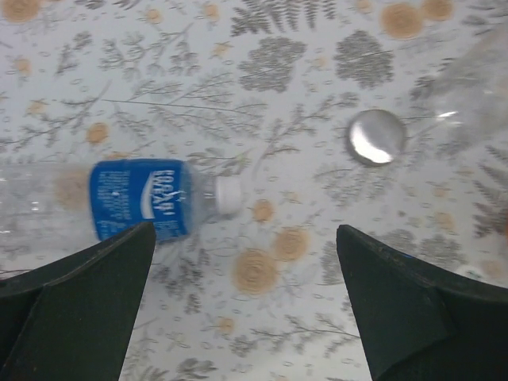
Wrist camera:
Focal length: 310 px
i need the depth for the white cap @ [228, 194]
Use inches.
9.5in.
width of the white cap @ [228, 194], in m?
Maybe 0.020m.
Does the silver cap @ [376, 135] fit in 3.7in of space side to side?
yes
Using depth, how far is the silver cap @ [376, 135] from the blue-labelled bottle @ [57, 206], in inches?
roughly 11.9in
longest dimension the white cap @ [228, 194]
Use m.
0.030m end to end.
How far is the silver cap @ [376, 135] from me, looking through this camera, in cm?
The silver cap @ [376, 135] sits about 28.6cm away.
